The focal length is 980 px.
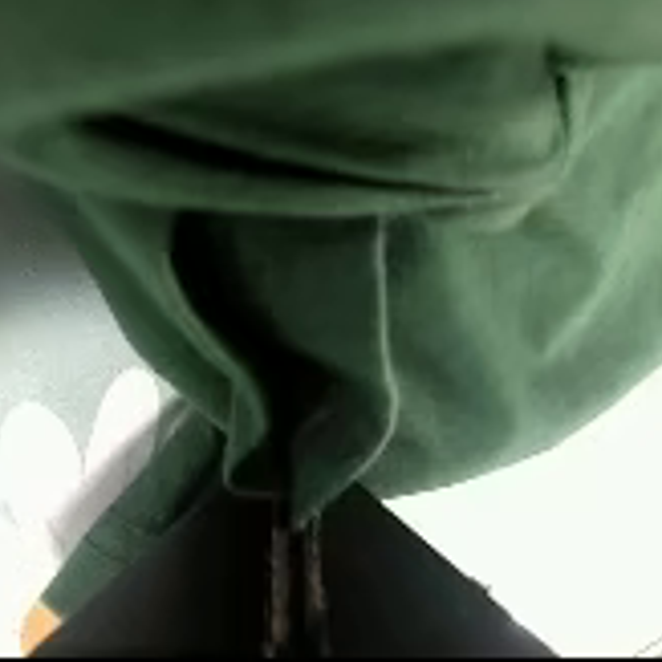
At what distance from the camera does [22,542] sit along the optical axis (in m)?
0.177

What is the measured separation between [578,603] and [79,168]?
31.3cm

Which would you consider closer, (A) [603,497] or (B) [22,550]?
(B) [22,550]

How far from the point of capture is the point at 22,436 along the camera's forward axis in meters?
0.164

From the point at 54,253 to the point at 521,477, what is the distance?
0.608ft

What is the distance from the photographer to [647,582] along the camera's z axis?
1.409 feet

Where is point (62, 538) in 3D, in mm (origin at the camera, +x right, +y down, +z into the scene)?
(-51, 39, 183)

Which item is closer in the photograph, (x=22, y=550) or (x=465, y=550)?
(x=22, y=550)

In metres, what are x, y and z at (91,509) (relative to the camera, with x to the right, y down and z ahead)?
(-0.045, 0.034, 0.184)

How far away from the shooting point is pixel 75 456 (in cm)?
17.4

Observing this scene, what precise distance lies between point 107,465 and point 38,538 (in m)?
0.019

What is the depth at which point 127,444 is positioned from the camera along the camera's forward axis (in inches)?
7.10

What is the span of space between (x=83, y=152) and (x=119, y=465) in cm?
6.9

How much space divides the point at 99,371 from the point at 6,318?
0.86 inches

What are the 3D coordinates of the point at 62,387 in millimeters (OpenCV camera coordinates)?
(-45, 10, 164)

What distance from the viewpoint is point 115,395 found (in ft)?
0.563

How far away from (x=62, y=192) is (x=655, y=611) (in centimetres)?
40.4

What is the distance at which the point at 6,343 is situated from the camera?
152 millimetres

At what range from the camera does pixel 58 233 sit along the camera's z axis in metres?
0.146

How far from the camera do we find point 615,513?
359 mm
